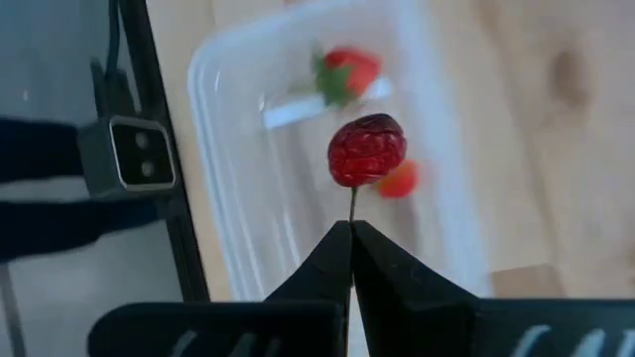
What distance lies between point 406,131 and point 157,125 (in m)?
0.16

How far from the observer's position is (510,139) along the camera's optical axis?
19.1 cm

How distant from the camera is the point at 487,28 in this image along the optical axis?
0.630ft

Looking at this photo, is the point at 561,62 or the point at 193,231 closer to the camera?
the point at 561,62

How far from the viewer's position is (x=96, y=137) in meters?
0.19

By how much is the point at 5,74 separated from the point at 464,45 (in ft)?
4.02

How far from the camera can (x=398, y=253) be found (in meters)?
0.08

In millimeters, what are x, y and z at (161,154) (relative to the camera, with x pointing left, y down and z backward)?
(107, -17, -210)

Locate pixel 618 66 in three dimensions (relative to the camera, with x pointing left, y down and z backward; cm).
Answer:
(-16.3, -6.3, -17.8)

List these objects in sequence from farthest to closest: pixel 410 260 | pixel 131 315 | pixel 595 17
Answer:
pixel 595 17
pixel 410 260
pixel 131 315

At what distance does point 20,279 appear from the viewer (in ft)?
3.70

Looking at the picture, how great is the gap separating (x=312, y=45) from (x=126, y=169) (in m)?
0.14

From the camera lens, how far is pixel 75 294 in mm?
1019

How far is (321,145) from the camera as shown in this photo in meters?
0.21

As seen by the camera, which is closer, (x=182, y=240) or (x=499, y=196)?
(x=499, y=196)

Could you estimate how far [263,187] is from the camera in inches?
8.80

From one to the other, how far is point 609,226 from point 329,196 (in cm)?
16.2

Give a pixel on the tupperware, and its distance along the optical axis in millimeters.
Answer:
(238, 170), 227 millimeters
